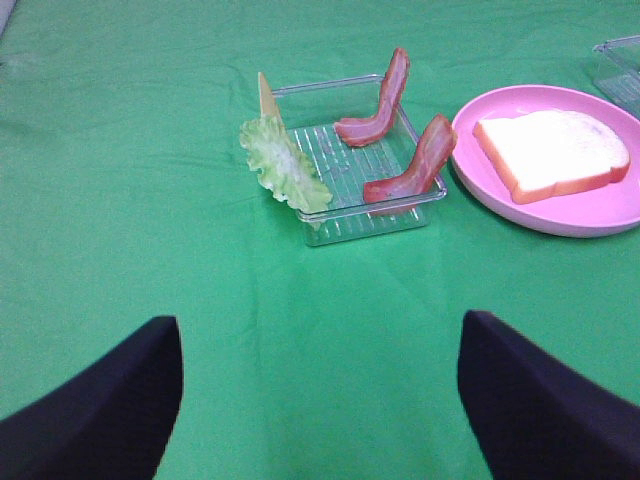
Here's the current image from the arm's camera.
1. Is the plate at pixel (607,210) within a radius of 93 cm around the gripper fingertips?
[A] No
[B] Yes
B
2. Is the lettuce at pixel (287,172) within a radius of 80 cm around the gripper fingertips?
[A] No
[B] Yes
B
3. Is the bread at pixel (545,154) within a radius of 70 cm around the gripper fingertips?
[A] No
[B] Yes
B
